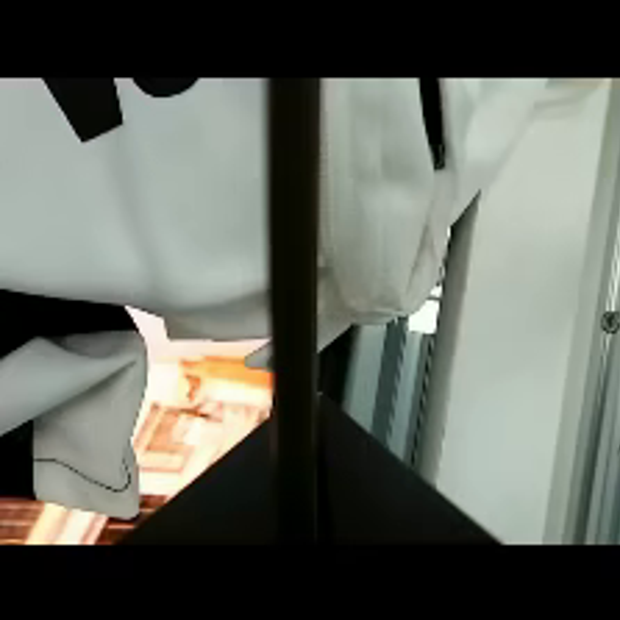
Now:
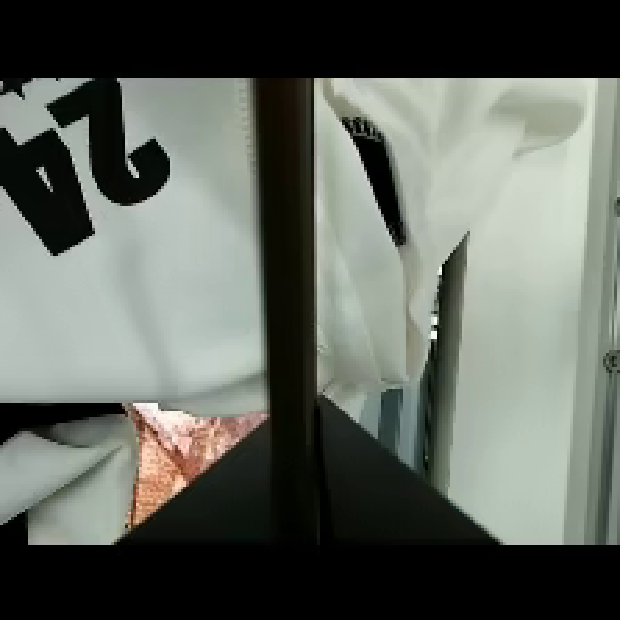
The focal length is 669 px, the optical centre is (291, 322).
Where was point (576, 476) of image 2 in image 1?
[567, 429]
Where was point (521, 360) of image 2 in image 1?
[523, 311]
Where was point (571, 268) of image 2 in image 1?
[577, 225]
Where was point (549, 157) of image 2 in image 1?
[565, 113]
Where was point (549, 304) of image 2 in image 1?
[553, 259]
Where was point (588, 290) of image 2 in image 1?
[591, 249]
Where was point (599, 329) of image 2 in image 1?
[599, 288]
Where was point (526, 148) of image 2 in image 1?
[544, 102]
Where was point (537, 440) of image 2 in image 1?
[532, 391]
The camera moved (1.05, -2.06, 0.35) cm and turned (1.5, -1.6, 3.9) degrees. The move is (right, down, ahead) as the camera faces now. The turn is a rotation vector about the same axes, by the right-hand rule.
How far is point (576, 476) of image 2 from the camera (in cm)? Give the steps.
In image 1: (567, 429)
Lens distortion: small
With the camera's turn undone = (567, 429) rotated by (-1.5, 1.6, -3.9) degrees = (598, 428)
Disparity in y = 428 − 476 = -48 px
Pixels from centre = 428 − 322 = 106 px
Depth = (focal length × move down − pixels from centre × move ahead) / disparity = (669 × (-2.06) − 106 × 0.35) / (-48) = (-1378.14 − 37.1) / (-48) = -1415.24 / (-48) = 29.5 cm
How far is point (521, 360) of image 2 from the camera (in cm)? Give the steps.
In image 1: (523, 311)
Lens distortion: small
With the camera's turn undone = (523, 311) rotated by (-1.5, 1.6, -3.9) degrees = (543, 312)
Disparity in y = 312 − 360 = -48 px
Pixels from centre = 312 − 322 = -10 px
Depth = (focal length × move down − pixels from centre × move ahead) / disparity = (669 × (-2.06) − (-10) × 0.35) / (-48) = (-1378.14 − (-3.5)) / (-48) = -1374.64 / (-48) = 28.6 cm
